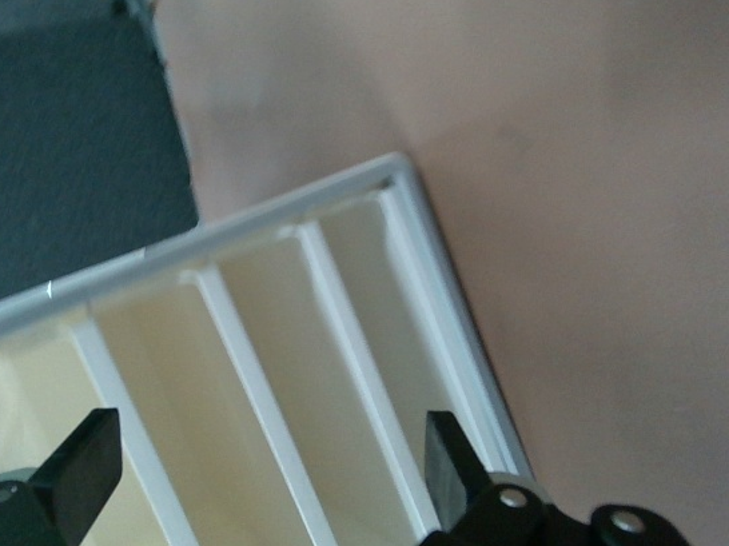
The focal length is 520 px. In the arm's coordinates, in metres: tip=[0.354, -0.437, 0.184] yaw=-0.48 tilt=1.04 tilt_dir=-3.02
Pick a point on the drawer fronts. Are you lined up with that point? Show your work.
Drawer fronts: at (261, 371)
Where the gripper would land if lowered vertically: (598, 235)
Offset right in the picture ≈ -0.082 m
Offset up in the picture ≈ -0.070 m
Picture right, in the arm's axes = (cos(yaw), sin(yaw)) = (cos(-0.48), sin(-0.48)) = (0.887, -0.462)
Picture up, in the arm's axes = (-sin(yaw), cos(yaw)) = (0.462, 0.887)
Move = offset right · picture right + offset up · picture up = -0.082 · (0.887, -0.462) + (-0.070) · (0.462, 0.887) = (-0.105, -0.024) m
Target = tip + move = (0.354, -0.437) + (-0.105, -0.024) = (0.249, -0.461) m
Length of the move = √((-0.105)² + (-0.024)²) = 0.108 m
Lined up (within 0.02 m)? 0.108 ≥ 0.02, so no
